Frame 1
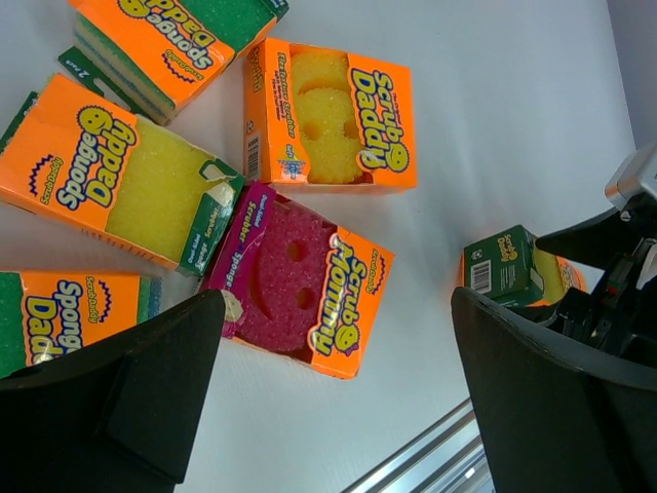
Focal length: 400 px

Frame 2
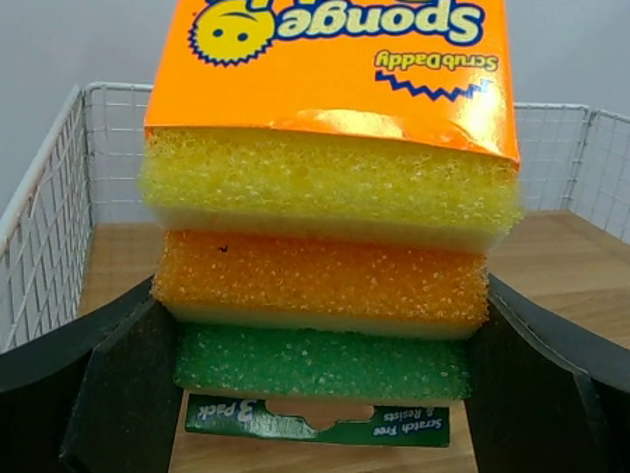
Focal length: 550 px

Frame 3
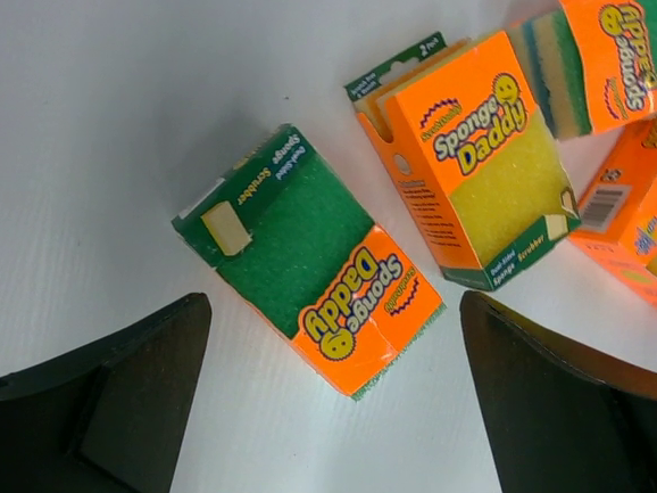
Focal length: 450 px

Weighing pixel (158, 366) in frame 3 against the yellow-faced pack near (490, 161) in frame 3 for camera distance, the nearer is pixel (158, 366) in frame 3.
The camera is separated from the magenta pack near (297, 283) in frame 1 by 0.28 m.
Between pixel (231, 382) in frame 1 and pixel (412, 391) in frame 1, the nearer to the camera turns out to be pixel (231, 382) in frame 1.
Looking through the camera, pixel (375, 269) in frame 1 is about 0.31 m away.
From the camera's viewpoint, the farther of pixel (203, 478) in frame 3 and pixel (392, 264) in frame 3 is pixel (203, 478) in frame 3.
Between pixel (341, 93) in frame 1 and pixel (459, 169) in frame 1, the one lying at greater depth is pixel (459, 169) in frame 1.
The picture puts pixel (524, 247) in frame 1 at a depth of 0.36 m.
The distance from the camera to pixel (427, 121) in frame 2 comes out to 0.09 m.
